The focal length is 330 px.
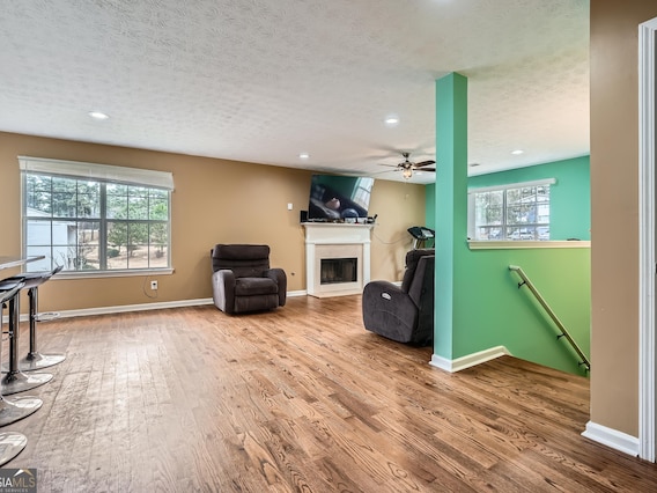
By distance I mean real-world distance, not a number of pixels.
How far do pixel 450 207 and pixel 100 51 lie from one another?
285 cm

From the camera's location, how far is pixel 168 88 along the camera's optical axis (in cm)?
296

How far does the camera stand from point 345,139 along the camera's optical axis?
14.7 ft

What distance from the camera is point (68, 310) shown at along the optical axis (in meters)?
4.47

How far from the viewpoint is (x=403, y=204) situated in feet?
25.5

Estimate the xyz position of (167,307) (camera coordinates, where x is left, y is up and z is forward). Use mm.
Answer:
(2496, -940, 5105)

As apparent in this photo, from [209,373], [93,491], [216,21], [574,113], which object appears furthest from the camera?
[574,113]

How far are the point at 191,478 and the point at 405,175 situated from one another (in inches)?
176

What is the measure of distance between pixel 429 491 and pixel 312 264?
198 inches

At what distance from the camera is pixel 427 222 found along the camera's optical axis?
8096 millimetres

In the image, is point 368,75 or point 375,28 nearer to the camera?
point 375,28

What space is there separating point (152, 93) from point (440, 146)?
8.72 ft

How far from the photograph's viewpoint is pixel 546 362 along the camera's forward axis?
3.48 metres

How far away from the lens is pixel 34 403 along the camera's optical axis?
2.11 metres

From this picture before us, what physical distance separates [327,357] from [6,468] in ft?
6.80

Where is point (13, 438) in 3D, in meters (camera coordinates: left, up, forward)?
(1.63, -0.99, 1.72)

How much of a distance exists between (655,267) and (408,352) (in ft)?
6.59

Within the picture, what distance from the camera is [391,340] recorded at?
11.4 ft

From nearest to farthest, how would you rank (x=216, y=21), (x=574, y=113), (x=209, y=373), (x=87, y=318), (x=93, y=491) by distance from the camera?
(x=93, y=491)
(x=216, y=21)
(x=209, y=373)
(x=574, y=113)
(x=87, y=318)

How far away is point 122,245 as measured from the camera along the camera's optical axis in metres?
4.88

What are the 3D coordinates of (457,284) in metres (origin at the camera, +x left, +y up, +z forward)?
(-1.05, -0.31, 2.64)

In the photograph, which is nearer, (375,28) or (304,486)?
(304,486)

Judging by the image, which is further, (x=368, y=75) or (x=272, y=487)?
(x=368, y=75)
